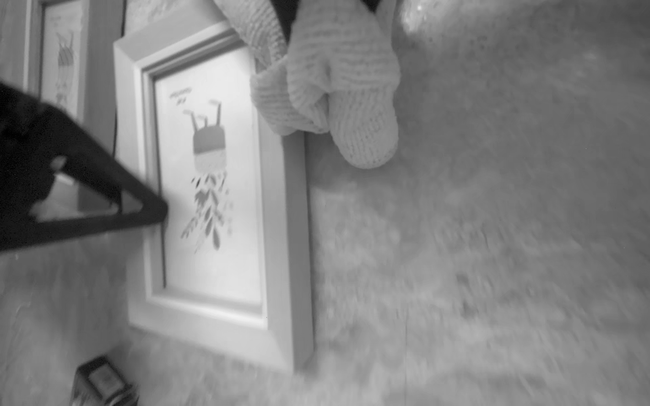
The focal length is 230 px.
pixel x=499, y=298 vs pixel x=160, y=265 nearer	Pixel x=499, y=298
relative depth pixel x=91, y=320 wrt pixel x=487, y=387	4.9 in
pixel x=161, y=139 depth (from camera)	6.1 in
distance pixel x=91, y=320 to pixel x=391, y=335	11.5 in
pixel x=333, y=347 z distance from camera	5.0 in
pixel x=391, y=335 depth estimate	4.6 in
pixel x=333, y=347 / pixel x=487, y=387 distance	2.9 in
